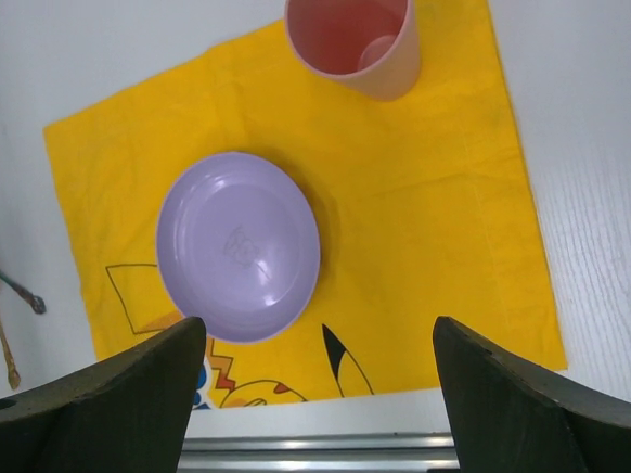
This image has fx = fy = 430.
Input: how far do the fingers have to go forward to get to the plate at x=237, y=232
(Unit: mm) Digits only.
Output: 242
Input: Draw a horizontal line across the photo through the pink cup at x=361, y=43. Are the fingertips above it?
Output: no
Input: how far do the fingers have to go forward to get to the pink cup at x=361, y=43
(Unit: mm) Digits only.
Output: 317
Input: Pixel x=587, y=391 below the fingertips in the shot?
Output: yes
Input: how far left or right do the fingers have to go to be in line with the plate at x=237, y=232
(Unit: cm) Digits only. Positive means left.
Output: 9.3
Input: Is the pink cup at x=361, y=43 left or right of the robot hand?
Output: right
